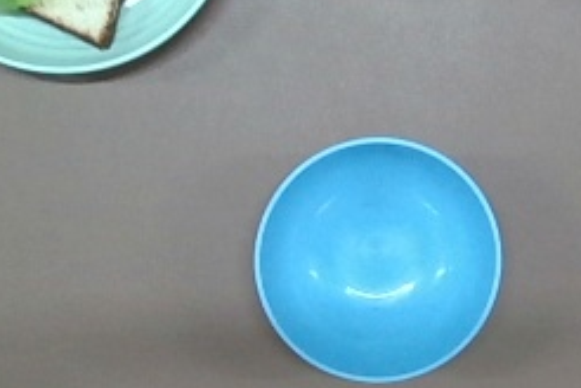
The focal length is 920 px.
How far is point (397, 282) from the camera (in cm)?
54.3
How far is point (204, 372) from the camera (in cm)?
56.0
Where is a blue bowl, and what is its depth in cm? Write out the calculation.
Pixel: (376, 251)
Edge pixels: (256, 260), (501, 260)
Size in the image = 501 - 256 = 245 px
True size ≈ 13.5 cm
Distance = focal length × true size / size in the image = 920 × 13.5 / 245 = 50.7 cm
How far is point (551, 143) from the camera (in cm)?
54.5
